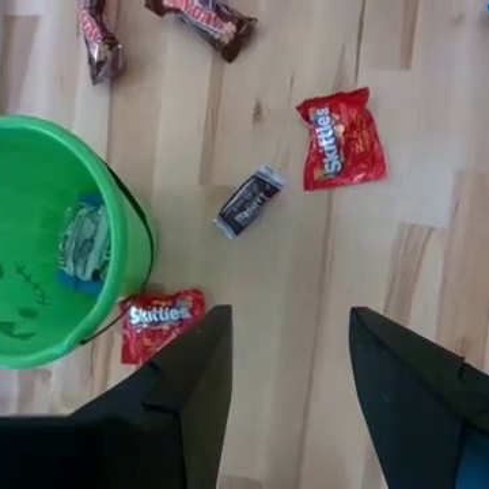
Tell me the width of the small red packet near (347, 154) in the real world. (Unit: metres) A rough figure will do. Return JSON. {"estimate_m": 0.06}
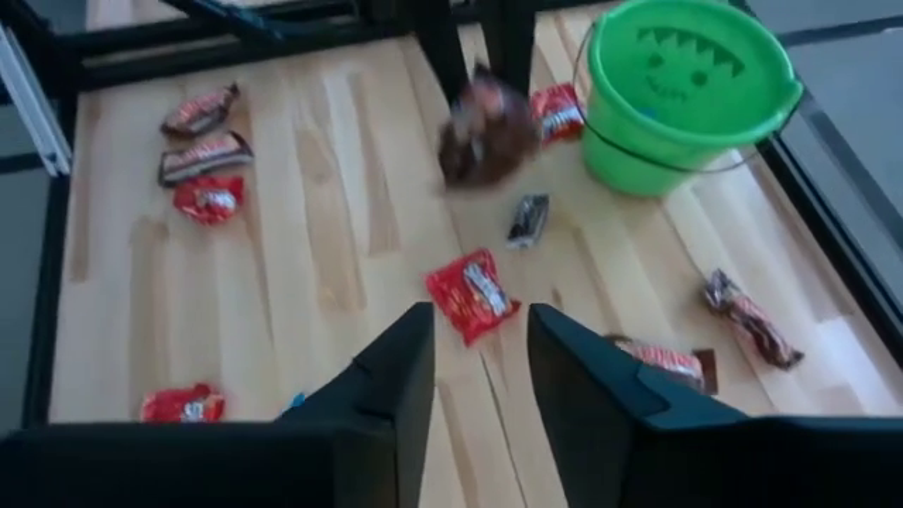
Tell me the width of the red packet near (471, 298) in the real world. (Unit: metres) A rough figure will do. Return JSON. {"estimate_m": 0.05}
